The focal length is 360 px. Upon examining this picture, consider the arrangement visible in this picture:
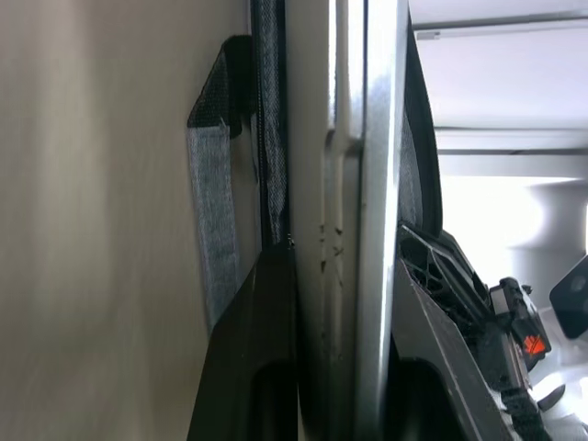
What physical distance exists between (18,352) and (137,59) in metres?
0.07

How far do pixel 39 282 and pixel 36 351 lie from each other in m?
0.01

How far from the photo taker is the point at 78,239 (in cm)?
7.3

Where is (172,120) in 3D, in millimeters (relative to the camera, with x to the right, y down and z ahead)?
(-32, -26, 96)

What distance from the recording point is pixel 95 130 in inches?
3.04

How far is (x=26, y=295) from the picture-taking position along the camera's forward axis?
2.56 inches

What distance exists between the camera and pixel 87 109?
0.08 m

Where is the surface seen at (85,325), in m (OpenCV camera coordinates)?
(-0.043, 0.022, 0.074)

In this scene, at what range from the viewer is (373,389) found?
0.06 meters

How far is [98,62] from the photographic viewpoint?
3.07 inches

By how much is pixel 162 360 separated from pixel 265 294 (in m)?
0.04

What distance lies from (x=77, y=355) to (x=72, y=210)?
30 millimetres

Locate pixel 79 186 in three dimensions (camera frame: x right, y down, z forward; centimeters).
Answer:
(-4.4, -0.7, 7.4)

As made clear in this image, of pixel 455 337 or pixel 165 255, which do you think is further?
pixel 165 255

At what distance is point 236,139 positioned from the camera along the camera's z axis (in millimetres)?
105

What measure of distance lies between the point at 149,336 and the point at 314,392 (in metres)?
0.05

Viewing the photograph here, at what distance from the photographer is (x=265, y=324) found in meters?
0.06

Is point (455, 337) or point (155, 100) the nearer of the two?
point (455, 337)

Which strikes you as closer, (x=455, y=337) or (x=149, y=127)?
(x=455, y=337)

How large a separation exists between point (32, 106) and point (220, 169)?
47mm

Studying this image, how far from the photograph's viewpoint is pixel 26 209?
0.214ft
